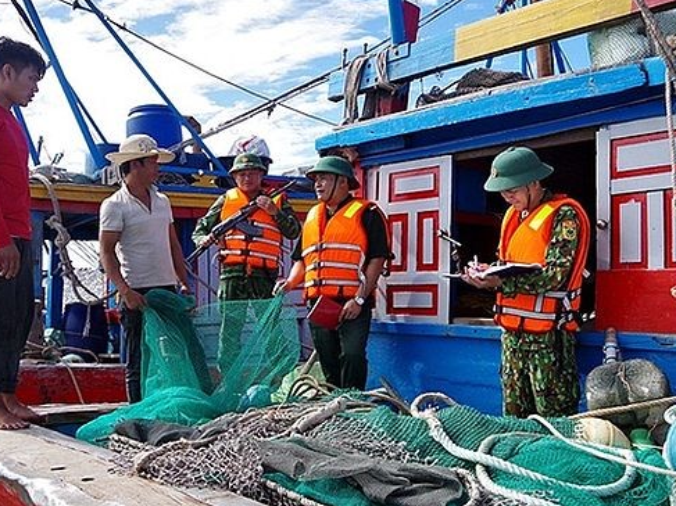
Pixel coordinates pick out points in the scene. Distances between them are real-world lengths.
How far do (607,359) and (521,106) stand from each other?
4.67 feet

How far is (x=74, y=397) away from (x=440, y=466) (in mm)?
4029

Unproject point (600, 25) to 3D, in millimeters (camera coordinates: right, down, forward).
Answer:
(1335, -1159, 4243)

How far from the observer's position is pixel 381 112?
18.5ft

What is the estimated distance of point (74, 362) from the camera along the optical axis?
6.70 metres

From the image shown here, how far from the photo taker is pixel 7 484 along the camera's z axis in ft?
9.74

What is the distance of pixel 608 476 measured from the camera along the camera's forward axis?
8.66ft

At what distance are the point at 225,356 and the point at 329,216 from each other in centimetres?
144

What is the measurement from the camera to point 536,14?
14.8 ft

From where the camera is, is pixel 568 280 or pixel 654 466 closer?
pixel 654 466

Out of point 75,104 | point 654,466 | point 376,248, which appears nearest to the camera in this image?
point 654,466

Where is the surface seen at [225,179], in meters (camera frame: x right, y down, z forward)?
(-1.30, -0.85, 9.58)

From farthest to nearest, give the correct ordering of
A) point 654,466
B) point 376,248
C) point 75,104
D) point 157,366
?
point 75,104 → point 376,248 → point 157,366 → point 654,466

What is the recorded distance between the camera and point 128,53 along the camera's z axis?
9620 millimetres

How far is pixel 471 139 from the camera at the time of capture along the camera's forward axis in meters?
5.06

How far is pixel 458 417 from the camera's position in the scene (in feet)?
9.88

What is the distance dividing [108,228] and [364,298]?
1.59 m

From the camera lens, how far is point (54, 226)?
7.21m

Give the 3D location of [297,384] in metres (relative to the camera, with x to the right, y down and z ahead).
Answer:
(-0.20, 0.66, 4.15)

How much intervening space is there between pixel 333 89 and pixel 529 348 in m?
2.62

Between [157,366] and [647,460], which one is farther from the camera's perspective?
[157,366]

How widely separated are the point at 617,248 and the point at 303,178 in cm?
523

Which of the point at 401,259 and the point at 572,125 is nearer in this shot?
the point at 572,125
